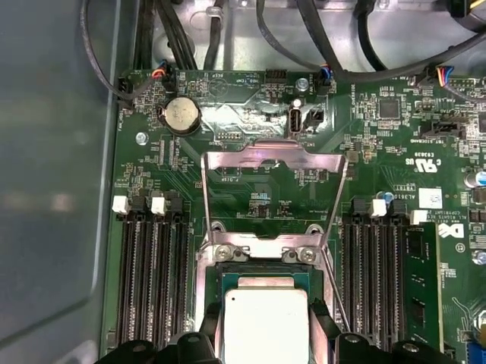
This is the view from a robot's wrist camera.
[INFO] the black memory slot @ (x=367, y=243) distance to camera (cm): 16.6
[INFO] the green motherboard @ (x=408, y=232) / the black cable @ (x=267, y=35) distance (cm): 15.0
